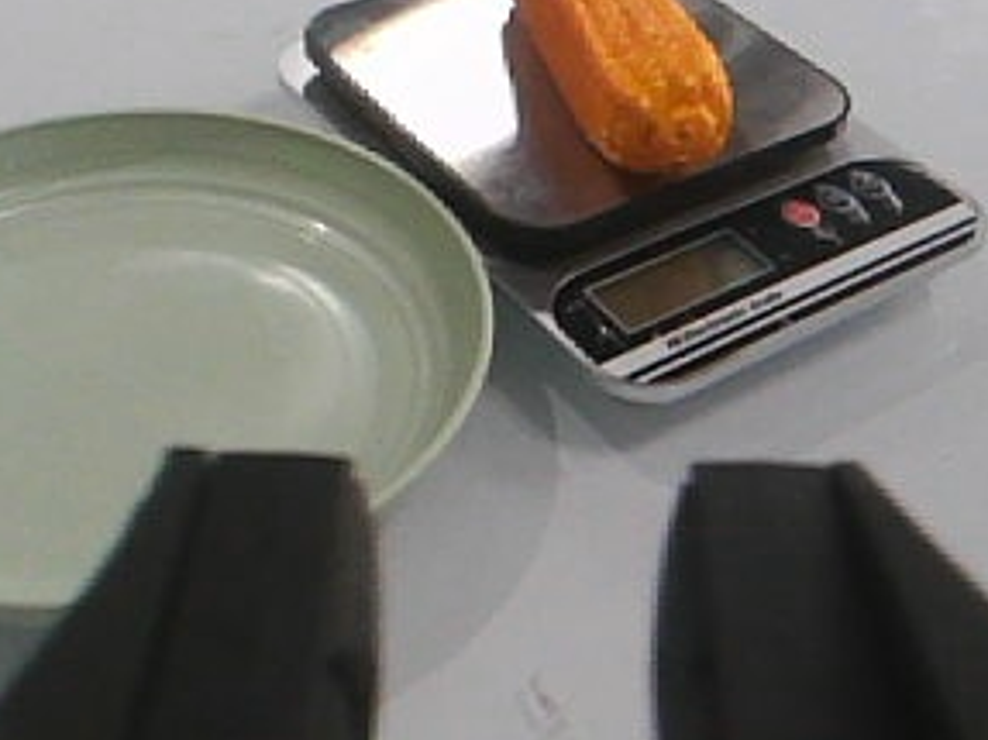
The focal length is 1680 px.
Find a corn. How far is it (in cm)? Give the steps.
Pixel: (645, 87)
Opposite edges: (552, 71), (676, 4)
Size in the image = √((676 - 552)² + (71 - 4)²) = 141 px
Real size ≈ 4.2 cm
Distance from the camera = focal length · real size / size in the image = 1680 · 4.2 / 141 = 50.0 cm
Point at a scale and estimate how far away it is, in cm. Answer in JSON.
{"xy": [669, 283], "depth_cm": 47.5}
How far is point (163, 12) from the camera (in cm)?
63.2
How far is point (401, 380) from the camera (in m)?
0.458
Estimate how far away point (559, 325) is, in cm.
45.8
